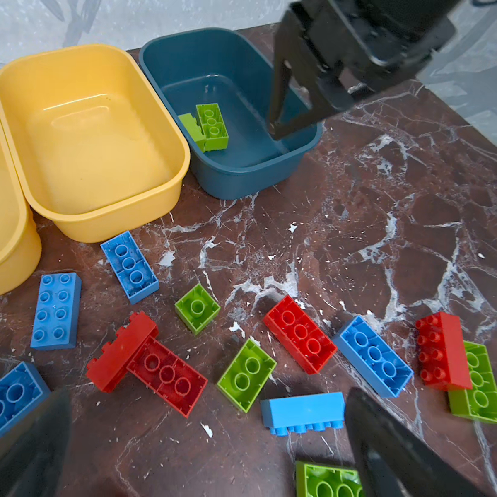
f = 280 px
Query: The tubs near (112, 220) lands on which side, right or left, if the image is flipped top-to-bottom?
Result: left
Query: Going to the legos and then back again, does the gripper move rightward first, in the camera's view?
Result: yes
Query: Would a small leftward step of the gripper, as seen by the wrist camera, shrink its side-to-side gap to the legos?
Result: no
